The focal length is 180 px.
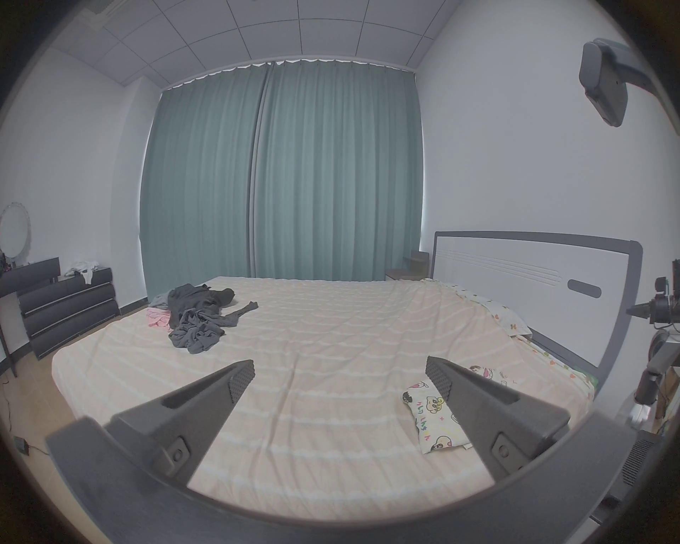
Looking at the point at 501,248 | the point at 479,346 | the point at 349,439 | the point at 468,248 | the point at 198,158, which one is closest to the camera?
the point at 349,439

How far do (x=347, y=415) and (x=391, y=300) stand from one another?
2.591 feet

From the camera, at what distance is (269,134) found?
59.79 inches

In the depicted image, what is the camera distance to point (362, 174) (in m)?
1.68

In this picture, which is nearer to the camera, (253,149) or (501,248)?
(501,248)

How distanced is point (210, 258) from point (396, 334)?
1.94 m

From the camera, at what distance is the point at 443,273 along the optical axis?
4.490ft

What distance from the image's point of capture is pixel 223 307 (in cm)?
87.8

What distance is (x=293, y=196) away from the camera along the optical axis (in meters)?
1.67

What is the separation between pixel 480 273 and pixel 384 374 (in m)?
0.93

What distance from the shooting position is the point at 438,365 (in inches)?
3.33

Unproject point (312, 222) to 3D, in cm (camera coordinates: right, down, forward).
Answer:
(-26.2, -47.4, 173.4)

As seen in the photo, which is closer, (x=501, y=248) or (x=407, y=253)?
(x=501, y=248)

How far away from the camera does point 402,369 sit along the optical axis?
48.0 centimetres

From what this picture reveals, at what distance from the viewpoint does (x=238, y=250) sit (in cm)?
170.8

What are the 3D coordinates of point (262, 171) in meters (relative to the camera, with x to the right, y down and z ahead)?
(-0.759, -0.989, 1.594)

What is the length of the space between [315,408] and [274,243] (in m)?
1.63

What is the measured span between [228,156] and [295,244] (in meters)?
1.17

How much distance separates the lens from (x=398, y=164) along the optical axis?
1.69 metres

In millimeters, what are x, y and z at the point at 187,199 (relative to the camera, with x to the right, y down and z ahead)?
(-1640, -779, 1545)

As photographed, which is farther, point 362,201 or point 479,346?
point 362,201

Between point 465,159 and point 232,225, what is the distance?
2.10 metres

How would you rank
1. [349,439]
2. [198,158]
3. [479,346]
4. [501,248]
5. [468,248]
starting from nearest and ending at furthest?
[349,439], [479,346], [501,248], [468,248], [198,158]
